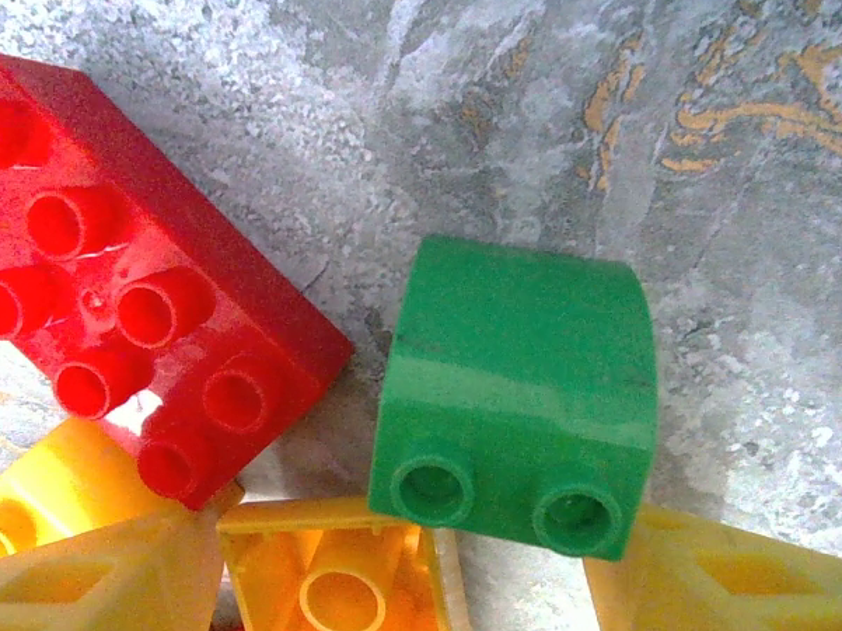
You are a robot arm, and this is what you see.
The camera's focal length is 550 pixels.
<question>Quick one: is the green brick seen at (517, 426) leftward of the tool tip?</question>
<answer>No</answer>
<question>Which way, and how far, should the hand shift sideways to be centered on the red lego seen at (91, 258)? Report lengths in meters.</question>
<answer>Left by 0.04 m</answer>
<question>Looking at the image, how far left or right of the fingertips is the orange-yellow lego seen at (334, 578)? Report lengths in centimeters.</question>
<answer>Left by 1 cm</answer>
